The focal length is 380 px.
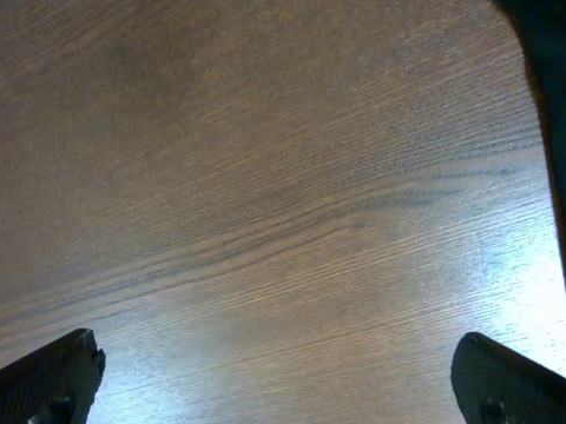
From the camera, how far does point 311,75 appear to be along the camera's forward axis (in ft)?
0.76

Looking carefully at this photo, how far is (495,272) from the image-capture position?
0.24 m

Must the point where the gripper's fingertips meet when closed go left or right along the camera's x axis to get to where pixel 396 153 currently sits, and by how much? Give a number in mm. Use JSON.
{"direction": "right", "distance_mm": 72}

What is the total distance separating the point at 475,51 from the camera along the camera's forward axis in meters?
0.21

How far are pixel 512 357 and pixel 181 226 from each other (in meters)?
0.23

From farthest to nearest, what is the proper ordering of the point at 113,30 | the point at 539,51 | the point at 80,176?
the point at 80,176 > the point at 113,30 > the point at 539,51

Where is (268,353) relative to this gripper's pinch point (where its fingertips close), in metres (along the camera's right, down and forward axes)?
(-0.009, 0.072, 0.192)

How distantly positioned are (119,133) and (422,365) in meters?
0.27

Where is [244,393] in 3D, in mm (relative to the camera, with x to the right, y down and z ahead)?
(-30, 143, 300)

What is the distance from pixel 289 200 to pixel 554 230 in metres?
0.16

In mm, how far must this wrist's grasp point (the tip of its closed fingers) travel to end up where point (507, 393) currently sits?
50

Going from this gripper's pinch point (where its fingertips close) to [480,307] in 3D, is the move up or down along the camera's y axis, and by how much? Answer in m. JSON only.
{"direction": "down", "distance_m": 0.029}

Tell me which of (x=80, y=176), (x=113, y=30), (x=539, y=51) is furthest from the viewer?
(x=80, y=176)

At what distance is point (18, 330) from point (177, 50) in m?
0.27

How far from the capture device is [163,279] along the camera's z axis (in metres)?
0.28

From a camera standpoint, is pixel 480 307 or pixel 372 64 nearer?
pixel 372 64

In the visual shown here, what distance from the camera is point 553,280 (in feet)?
0.79

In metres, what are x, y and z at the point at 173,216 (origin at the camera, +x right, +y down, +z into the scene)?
(-0.077, 0.003, 0.270)

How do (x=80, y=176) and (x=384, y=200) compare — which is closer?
(x=384, y=200)

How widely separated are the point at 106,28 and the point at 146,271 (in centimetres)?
16.9

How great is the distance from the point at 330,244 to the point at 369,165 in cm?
5.8

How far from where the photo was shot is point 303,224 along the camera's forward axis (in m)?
0.26

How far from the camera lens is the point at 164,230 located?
274mm

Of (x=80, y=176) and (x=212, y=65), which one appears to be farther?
(x=80, y=176)

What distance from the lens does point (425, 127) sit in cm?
22.9

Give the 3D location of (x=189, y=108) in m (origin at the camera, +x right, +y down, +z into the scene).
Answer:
(-0.061, -0.067, 0.248)

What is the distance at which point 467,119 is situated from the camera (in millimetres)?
224
